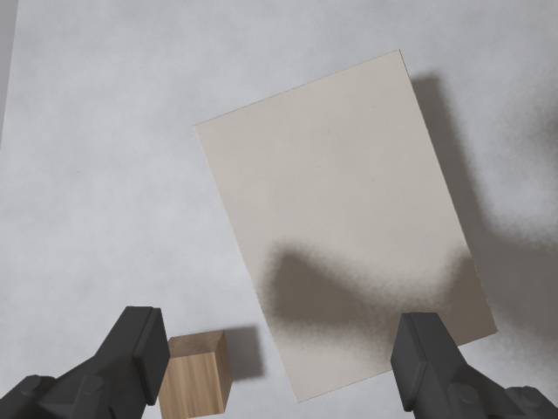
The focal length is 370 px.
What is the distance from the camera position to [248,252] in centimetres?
18.5

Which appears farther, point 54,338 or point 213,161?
point 54,338

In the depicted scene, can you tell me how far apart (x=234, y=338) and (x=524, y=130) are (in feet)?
0.805

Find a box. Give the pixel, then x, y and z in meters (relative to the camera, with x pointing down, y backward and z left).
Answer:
(343,222), at (0.006, -0.185, -0.032)

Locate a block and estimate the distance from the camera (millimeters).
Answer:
[196, 376], 224 millimeters

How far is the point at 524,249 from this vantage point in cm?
25.8

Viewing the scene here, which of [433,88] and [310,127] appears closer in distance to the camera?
[310,127]

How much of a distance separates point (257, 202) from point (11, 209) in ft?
0.624

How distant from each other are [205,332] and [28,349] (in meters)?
0.126

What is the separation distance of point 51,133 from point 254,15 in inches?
6.34

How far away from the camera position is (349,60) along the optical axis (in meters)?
0.253

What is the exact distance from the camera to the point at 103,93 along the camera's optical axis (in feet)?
0.838

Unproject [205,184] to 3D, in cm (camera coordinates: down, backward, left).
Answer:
(-1.7, -25.7, 5.1)

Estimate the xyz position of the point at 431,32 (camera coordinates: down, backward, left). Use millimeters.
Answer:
(-119, -252, -103)

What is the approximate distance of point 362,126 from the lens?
0.183m

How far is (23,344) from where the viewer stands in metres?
0.263

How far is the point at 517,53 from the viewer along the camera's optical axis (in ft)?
0.828

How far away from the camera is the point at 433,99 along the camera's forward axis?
0.254 metres
